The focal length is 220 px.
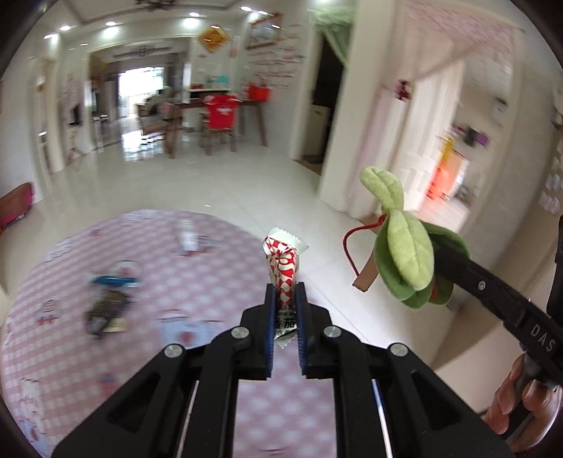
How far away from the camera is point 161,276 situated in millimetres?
263

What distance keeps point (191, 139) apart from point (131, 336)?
12.533ft

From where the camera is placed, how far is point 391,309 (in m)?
1.16

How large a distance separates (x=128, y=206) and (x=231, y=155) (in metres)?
1.61

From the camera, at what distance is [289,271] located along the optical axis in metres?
0.12

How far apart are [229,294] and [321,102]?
3.06m

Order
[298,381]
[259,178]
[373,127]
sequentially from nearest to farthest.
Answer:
[298,381] < [373,127] < [259,178]

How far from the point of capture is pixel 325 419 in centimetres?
13.9

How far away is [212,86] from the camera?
3.56 meters

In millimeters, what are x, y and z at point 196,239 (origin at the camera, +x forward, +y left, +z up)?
(327, 138, -6)

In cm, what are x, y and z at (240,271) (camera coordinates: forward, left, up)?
(29.2, 5.9, -4.9)

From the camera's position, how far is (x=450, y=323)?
108.4 centimetres

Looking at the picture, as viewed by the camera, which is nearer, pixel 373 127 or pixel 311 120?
pixel 373 127

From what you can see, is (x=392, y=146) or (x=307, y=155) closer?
(x=392, y=146)

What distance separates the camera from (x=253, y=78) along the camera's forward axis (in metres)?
2.97

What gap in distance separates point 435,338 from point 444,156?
9.469 ft

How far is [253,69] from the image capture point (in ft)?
9.52

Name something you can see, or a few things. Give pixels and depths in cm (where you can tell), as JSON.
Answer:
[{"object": "tan tag", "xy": [366, 275]}, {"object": "red cord", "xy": [345, 241]}, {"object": "small pale packet", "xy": [188, 234], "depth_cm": 33.4}, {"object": "red-and-white snack wrapper", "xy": [283, 270], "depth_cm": 11.8}, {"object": "wooden dining table", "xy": [196, 105], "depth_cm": 238.7}, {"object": "round pink checked tablecloth", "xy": [176, 282], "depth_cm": 26.0}]
